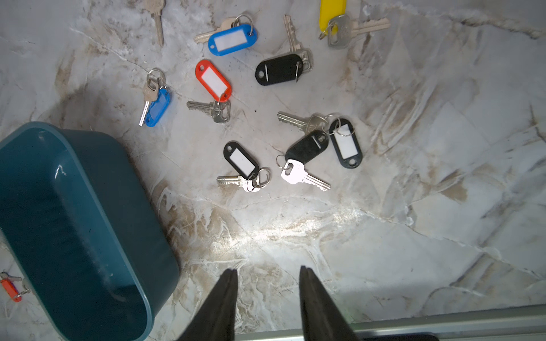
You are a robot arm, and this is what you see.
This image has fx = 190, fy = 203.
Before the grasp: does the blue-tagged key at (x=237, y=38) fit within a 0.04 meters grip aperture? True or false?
true

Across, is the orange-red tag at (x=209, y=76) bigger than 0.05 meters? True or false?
false

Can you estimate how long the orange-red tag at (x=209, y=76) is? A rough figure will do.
0.05 meters

